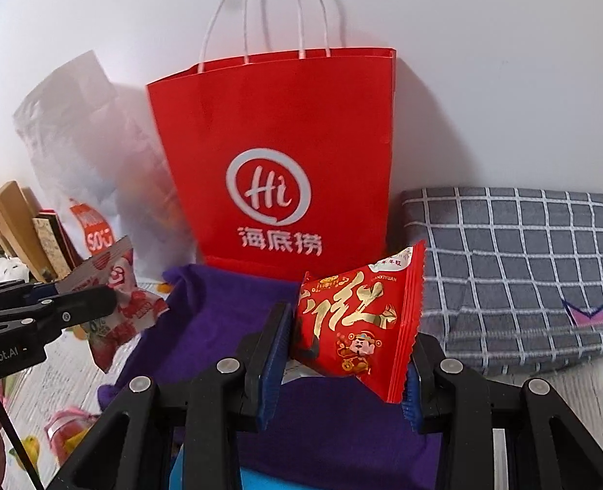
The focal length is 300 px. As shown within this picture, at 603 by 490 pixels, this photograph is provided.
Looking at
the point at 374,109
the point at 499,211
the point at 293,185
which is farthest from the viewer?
the point at 499,211

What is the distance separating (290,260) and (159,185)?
195 millimetres

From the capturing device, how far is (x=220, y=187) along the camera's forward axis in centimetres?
29.2

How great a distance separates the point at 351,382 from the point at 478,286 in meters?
0.17

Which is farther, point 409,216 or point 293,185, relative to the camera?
point 409,216

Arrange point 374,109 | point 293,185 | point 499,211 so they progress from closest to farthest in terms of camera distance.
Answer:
1. point 374,109
2. point 293,185
3. point 499,211

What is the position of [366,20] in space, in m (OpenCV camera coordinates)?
(0.060, -0.235, 0.246)

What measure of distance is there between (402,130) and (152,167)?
0.31 m

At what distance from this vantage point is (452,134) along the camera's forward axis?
309mm

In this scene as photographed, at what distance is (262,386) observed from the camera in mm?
76

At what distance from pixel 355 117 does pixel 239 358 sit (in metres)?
0.20

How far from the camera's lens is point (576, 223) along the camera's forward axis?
0.903 ft

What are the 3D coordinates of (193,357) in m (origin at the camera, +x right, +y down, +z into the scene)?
(-0.128, 0.130, 0.316)

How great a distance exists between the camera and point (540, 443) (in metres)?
0.04

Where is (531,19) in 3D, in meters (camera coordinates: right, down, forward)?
(0.239, -0.246, 0.181)

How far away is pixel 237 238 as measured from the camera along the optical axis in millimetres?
338

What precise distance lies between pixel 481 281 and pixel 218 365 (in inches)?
11.50

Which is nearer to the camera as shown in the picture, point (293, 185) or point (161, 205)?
point (293, 185)

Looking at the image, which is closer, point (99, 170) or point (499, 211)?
point (99, 170)

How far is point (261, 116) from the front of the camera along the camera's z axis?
233mm

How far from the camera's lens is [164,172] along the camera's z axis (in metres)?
0.36

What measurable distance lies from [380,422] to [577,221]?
1.174 feet

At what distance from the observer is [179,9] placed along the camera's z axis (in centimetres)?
26.5
